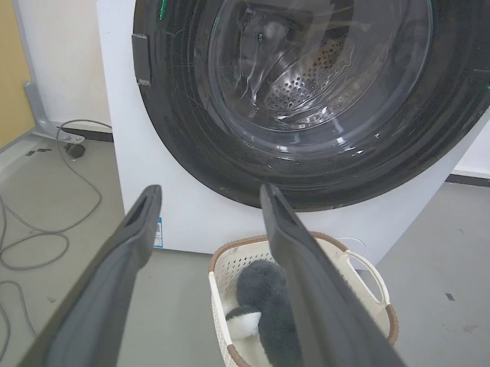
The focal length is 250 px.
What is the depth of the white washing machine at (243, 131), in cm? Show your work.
Actual size ≈ 60.8 cm
Opposite edges: (113, 131), (479, 131)
Size in pixels = 479 - 113 = 366 px
Depth = focal length × actual size / size in pixels = 250 × 60.8 / 366 = 41.5 cm
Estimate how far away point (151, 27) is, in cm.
30.9
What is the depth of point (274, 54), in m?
0.38
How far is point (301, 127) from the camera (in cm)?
44.6
